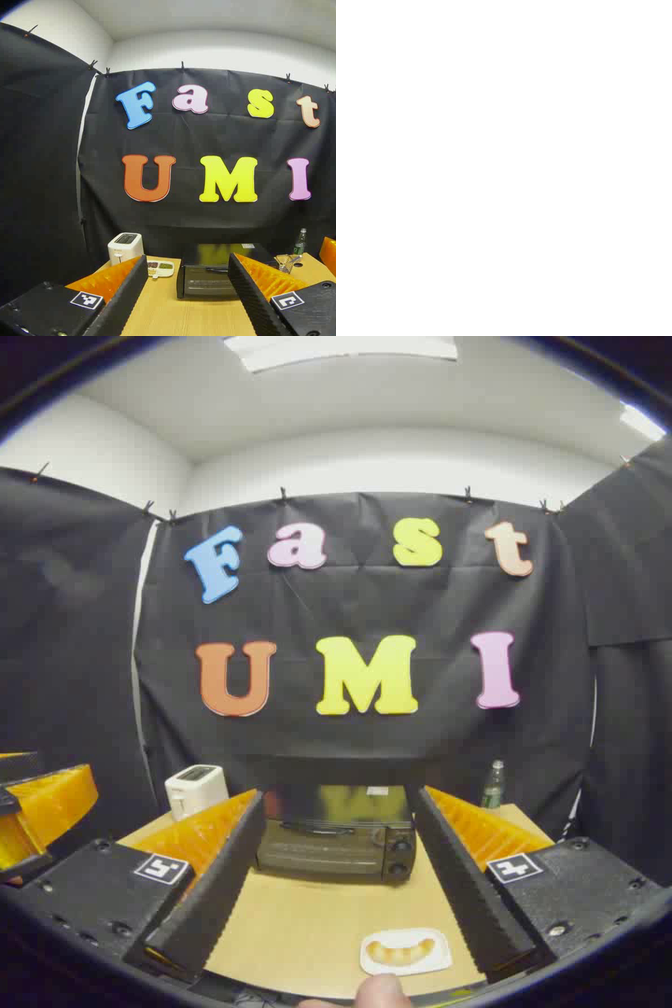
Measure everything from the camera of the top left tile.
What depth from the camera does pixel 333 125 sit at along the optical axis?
0.76 meters

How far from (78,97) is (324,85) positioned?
179.2 cm

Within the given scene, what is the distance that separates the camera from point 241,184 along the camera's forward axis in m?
0.90

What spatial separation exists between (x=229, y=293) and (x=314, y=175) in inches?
34.55

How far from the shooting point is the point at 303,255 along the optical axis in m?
0.61

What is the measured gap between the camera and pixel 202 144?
0.96m

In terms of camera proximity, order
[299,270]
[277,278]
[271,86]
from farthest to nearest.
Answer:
[271,86], [299,270], [277,278]

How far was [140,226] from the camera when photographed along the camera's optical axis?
92.1 cm

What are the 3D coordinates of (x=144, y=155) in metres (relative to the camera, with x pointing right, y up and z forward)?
(-0.131, 0.074, 0.985)

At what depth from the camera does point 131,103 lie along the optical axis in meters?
1.03

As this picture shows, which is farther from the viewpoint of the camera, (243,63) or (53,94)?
(243,63)

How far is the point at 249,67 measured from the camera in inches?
39.53

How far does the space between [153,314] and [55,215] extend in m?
0.70

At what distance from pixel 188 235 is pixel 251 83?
3.673 ft

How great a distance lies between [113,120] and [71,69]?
48.9 cm

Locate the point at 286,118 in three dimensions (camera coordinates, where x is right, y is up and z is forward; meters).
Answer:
(0.714, 0.370, 0.908)

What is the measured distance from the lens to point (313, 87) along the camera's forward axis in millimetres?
853

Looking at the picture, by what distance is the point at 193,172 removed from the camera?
93.9 cm

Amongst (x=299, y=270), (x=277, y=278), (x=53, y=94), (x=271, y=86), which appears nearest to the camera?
(x=277, y=278)

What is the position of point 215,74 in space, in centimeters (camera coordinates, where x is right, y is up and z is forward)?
(27.9, 70.3, 100.6)

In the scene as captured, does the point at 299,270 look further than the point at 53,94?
No

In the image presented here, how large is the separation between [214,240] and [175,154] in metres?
0.56

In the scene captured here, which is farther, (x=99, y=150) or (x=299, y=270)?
(x=99, y=150)
